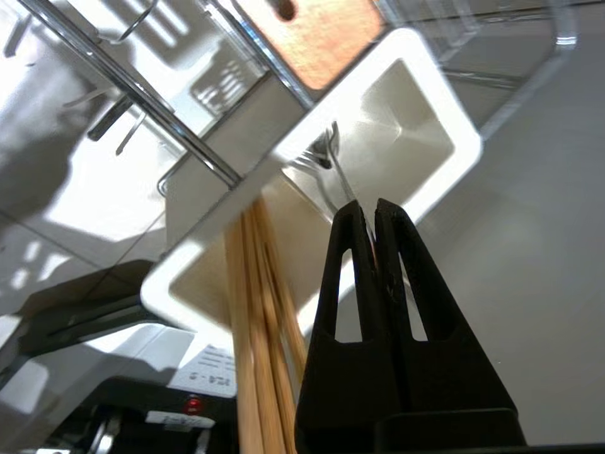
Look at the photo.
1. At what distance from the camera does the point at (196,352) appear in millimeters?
575 millimetres
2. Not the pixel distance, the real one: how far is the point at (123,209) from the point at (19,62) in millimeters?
260 millimetres
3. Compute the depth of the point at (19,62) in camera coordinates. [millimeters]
646 millimetres
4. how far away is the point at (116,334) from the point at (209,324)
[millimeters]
404 millimetres
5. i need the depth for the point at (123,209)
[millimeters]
744 millimetres
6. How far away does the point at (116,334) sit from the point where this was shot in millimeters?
537 millimetres
